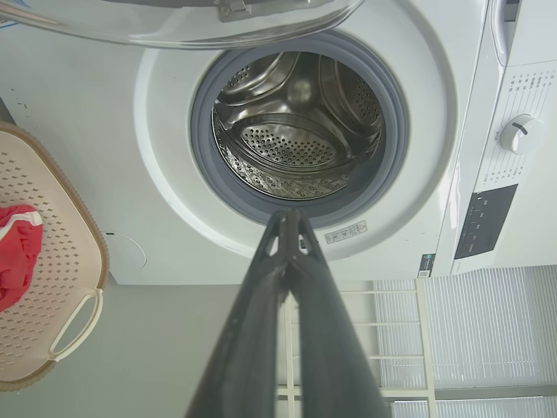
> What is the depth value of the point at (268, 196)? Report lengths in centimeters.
Around 57.5 cm.
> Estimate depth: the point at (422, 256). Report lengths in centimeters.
Around 54.8 cm.
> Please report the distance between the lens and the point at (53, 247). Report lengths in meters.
Around 0.491 m.
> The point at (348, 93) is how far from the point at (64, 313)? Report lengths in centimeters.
Around 74.6 cm.
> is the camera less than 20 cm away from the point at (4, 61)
No.
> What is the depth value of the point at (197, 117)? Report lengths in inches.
Around 17.6 in.
